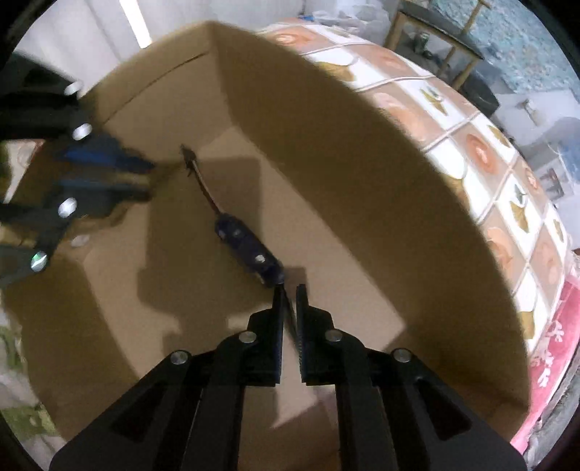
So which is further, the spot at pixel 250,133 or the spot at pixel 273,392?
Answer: spot at pixel 250,133
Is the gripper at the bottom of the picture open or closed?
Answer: It looks nearly closed, with just a narrow gap between its fingers.
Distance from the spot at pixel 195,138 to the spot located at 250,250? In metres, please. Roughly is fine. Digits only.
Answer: 0.11
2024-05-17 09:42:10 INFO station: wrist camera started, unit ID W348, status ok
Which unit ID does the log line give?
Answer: W348
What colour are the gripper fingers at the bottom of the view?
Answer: black
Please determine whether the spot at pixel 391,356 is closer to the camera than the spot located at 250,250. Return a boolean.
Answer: True
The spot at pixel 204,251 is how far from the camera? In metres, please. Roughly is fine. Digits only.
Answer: 0.16
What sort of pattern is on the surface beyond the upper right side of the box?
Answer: checked squares with small motifs
